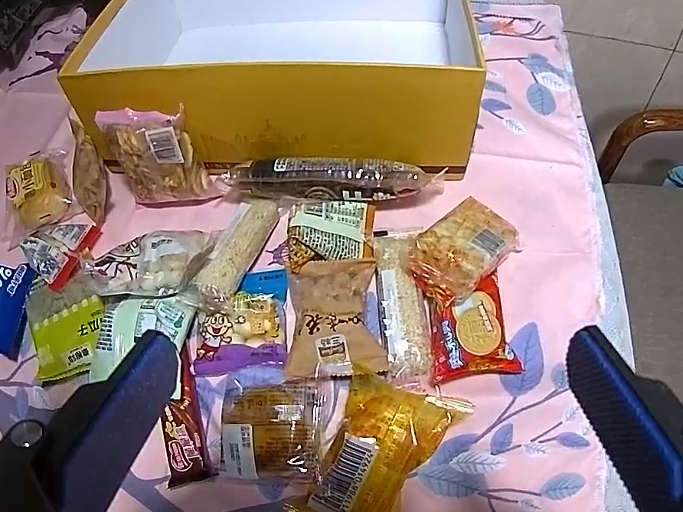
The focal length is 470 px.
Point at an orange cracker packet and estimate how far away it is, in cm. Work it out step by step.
Pixel: (463, 251)
Edges: (434, 222), (485, 276)
Size in pixels = √((485 − 434)² + (276 − 222)²) = 74 px
Physical size ≈ 4.9 cm
Depth = focal length × physical size / size in pixels = 470 × 4.9 / 74 = 31.1 cm
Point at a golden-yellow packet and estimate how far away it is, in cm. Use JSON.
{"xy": [370, 456], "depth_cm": 22.7}
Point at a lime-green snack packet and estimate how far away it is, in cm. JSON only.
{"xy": [66, 335], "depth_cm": 28.8}
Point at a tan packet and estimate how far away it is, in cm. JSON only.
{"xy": [331, 320], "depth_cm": 28.8}
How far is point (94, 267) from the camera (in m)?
0.284
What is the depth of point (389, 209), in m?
0.374
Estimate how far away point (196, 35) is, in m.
0.516
